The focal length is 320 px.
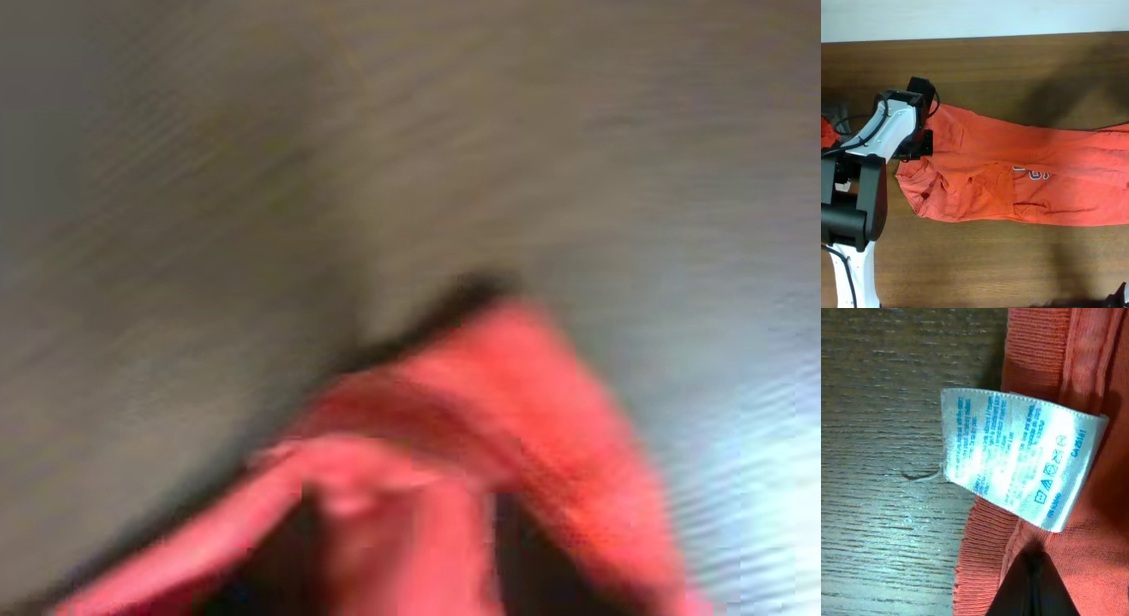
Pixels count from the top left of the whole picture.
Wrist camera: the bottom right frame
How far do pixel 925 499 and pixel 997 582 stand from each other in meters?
0.035

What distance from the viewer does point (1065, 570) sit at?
0.094m

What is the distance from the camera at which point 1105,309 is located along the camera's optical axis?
65mm

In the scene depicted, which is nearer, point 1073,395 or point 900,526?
point 1073,395

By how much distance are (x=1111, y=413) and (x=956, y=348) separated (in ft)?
0.134

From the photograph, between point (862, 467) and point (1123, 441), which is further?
point (862, 467)

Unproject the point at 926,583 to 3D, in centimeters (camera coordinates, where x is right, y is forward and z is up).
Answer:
(-1.6, 11.9, -4.3)

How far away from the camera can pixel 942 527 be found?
0.344ft

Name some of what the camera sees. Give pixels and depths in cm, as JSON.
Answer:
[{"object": "white care label", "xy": [1019, 460], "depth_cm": 8.0}]

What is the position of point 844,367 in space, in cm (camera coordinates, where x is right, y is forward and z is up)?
(-3.4, 9.1, 2.5)

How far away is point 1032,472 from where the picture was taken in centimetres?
8.0

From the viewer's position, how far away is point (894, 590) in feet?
0.413

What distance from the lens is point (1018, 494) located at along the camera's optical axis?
0.084 metres

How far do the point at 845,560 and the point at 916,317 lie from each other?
9.0cm

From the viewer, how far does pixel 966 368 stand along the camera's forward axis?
80mm

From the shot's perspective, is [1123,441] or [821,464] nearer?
[1123,441]

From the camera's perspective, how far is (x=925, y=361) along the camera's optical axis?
0.083 metres
